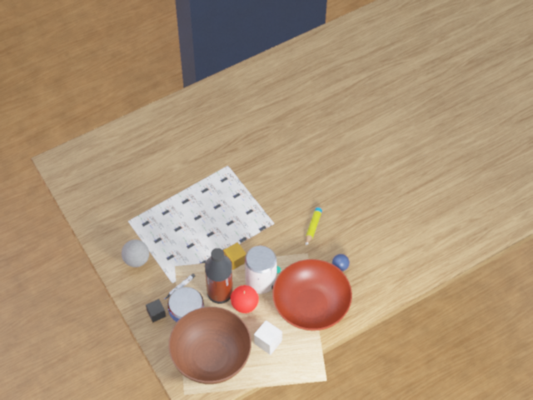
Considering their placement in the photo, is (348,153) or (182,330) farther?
(348,153)

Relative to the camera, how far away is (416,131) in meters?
2.90

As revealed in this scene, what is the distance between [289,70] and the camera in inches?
118.48

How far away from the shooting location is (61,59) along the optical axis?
13.870 ft

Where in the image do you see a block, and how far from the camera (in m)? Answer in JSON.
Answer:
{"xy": [235, 255], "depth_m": 2.653}

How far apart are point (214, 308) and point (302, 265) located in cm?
24.6

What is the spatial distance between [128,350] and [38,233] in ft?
1.82

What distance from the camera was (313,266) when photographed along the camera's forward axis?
2.65 meters

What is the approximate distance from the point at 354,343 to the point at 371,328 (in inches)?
3.17

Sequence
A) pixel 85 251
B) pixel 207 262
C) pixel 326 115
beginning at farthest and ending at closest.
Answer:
1. pixel 326 115
2. pixel 85 251
3. pixel 207 262

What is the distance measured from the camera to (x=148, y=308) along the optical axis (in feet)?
8.47

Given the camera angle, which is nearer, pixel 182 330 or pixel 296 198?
pixel 182 330

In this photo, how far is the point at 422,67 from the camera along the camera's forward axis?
3016mm

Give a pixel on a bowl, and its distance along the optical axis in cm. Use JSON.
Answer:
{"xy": [312, 294], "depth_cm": 263.8}

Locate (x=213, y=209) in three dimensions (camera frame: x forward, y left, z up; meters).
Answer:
(2.770, 0.133, -0.024)

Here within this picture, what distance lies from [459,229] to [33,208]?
1716 millimetres

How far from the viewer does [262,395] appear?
3.50 meters

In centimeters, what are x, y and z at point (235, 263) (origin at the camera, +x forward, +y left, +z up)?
(265.8, 7.5, -15.3)

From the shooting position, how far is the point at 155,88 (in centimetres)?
415.4
